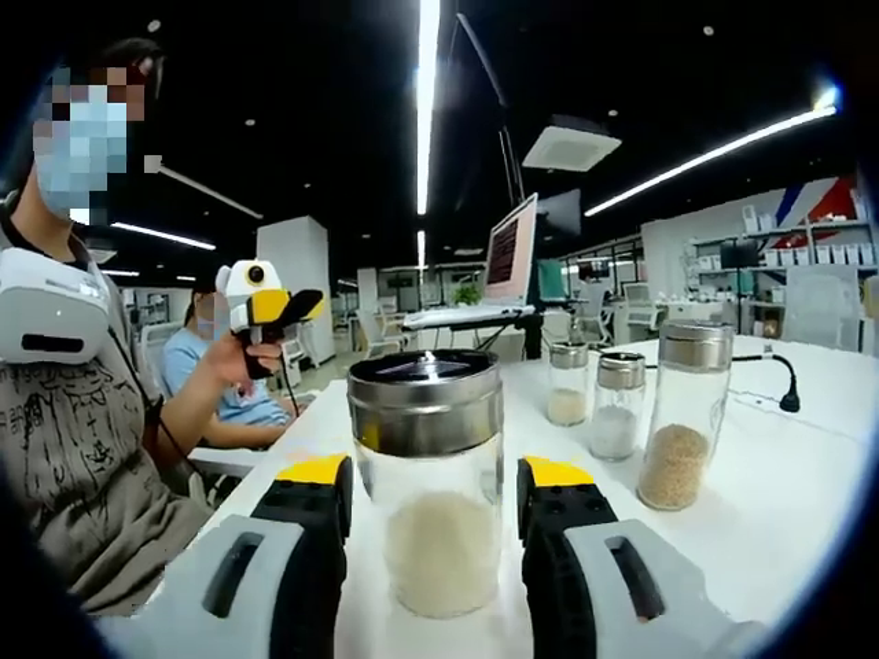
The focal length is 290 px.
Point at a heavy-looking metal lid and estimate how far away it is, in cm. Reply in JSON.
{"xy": [426, 404], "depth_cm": 7.8}
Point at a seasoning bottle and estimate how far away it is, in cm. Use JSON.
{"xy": [618, 405], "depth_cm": 19.5}
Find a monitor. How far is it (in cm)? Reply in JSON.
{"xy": [511, 240], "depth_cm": 67.9}
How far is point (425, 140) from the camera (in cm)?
245.7
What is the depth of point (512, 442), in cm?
27.0
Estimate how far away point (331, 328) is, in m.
5.313
